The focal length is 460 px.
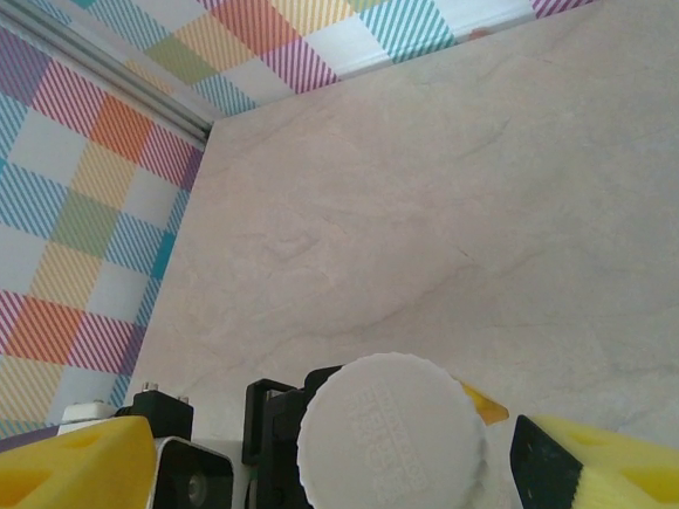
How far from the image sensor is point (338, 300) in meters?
0.506

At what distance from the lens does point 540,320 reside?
1.220 feet

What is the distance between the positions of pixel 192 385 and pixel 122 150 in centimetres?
42.5

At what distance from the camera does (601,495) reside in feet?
0.212

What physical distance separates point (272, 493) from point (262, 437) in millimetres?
24

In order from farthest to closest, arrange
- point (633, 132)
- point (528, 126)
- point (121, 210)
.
point (121, 210)
point (528, 126)
point (633, 132)

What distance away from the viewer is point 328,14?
551 mm

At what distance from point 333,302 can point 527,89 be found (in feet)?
0.957

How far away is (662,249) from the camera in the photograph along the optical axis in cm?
33.9

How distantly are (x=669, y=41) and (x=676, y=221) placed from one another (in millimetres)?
163

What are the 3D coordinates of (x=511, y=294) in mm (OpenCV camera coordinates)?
(146, 34, 394)

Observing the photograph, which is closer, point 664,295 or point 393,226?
point 664,295

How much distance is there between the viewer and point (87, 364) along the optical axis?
71.9cm

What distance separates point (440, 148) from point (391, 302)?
17.3cm

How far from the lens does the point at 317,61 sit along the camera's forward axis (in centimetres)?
62.9

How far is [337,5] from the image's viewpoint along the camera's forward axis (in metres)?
0.535

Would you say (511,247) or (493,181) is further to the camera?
(493,181)

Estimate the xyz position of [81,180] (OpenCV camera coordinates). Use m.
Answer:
(-0.410, -0.117, 0.717)

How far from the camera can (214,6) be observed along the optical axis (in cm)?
57.8

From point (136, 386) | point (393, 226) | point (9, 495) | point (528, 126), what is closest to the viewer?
point (9, 495)

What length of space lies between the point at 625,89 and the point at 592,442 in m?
0.415

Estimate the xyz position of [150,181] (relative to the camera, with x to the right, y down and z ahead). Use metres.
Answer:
(-0.336, -0.129, 0.809)

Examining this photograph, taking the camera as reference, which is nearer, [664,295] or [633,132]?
[664,295]
